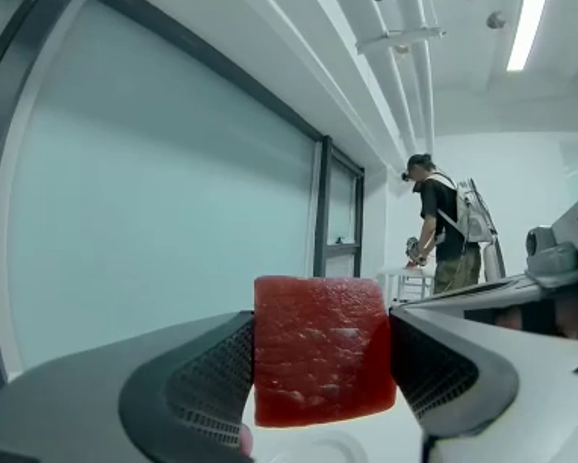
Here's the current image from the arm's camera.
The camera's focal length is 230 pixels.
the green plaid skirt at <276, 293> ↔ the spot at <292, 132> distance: Not in frame
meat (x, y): <321, 347>
